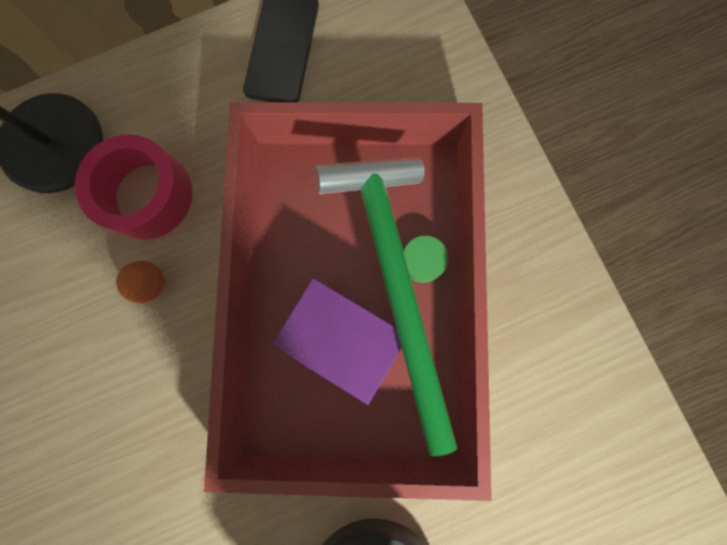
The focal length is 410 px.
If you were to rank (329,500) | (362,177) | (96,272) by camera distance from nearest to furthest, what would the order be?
1. (362,177)
2. (329,500)
3. (96,272)

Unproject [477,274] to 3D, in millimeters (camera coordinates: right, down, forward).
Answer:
(109, 2, 398)

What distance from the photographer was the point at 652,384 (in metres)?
0.451

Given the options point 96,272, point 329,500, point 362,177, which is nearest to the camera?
point 362,177

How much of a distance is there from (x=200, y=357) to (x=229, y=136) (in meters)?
0.244

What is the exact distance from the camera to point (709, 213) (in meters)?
1.084

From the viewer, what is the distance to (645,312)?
1.054 m

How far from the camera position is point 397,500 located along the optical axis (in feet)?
1.451

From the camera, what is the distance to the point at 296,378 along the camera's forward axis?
0.460 metres

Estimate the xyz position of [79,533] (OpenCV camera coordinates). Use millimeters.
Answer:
(-306, 282, 447)

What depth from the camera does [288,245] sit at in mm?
481

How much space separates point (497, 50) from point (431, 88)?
2.708ft

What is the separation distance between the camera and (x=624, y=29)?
116.3cm

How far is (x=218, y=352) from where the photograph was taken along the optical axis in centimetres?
39.5

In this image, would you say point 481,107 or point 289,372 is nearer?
point 481,107

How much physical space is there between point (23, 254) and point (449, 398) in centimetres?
52.3

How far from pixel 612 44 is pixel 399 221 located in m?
1.101

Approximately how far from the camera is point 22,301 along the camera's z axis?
0.484 metres

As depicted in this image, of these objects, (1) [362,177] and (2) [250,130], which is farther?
(2) [250,130]

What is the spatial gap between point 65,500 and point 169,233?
31.2 centimetres

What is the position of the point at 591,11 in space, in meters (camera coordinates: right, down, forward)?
(0.644, -0.739, 1.173)

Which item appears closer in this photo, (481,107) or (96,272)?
(481,107)

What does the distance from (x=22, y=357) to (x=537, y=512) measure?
59.6 cm
